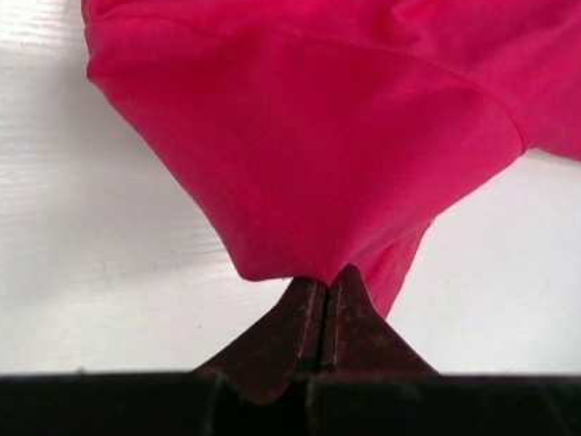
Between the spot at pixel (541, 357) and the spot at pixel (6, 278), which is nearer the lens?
The spot at pixel (6, 278).
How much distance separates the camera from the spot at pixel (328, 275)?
About 5.1 inches.
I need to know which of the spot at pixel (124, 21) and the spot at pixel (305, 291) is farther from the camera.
The spot at pixel (124, 21).
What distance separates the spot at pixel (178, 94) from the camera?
About 9.3 inches.
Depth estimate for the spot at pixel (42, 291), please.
About 10.3 inches.
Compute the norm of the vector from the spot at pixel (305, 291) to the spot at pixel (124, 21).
About 6.7 inches.
